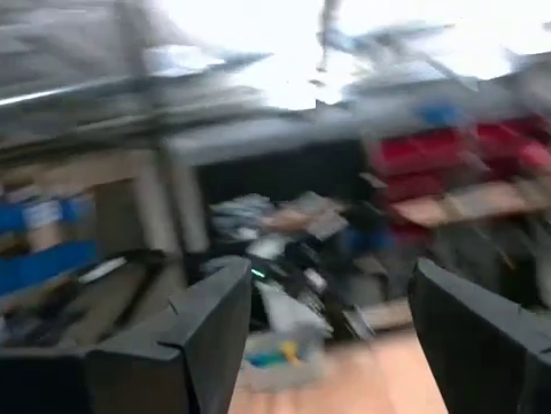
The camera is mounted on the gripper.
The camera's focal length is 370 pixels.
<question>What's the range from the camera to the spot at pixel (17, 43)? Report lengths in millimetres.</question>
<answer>~3481 millimetres</answer>
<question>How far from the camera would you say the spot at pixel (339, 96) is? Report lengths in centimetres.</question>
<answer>~452.8 centimetres</answer>
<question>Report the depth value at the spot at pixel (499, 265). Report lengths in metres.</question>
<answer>~2.547 metres</answer>
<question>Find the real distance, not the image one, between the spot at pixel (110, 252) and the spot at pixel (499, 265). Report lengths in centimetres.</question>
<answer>~416.2 centimetres</answer>
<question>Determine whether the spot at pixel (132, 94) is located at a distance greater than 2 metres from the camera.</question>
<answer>Yep</answer>
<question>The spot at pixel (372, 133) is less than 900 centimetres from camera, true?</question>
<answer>Yep</answer>
